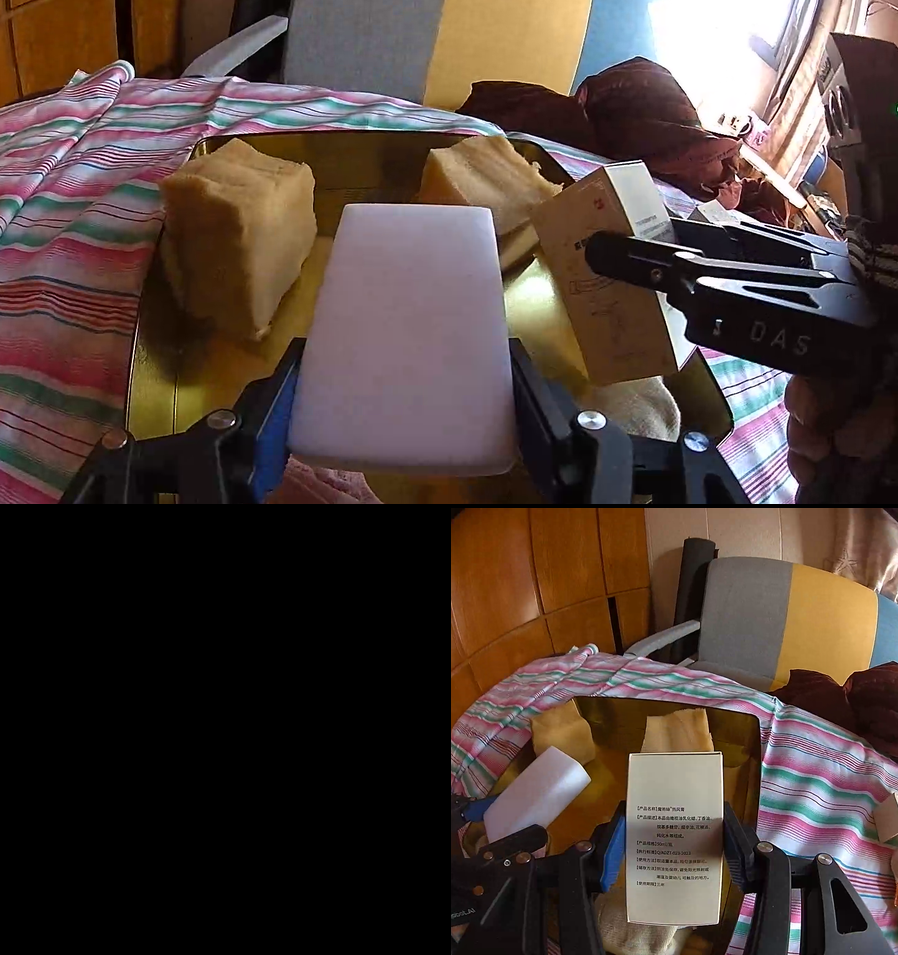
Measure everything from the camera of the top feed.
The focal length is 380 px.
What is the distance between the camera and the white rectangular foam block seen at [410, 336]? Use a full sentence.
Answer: The distance between the camera and the white rectangular foam block seen at [410, 336] comes out to 4.1 inches.
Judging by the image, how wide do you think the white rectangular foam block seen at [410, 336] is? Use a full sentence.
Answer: To fit around the white rectangular foam block seen at [410, 336], the fingers should spread 2.3 inches.
